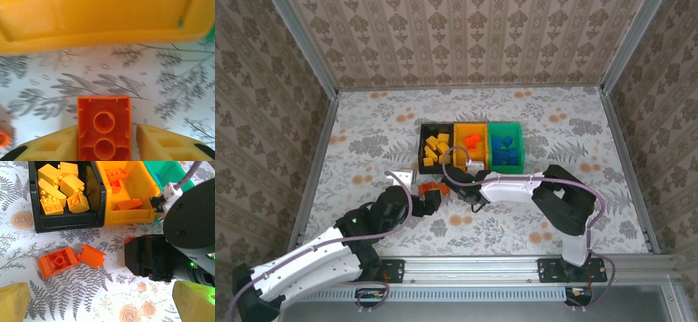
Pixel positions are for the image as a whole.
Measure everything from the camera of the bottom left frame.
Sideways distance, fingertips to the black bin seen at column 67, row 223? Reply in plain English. Around 5.4 centimeters to the left.
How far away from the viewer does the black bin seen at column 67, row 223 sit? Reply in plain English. Estimated at 24.6 centimeters.
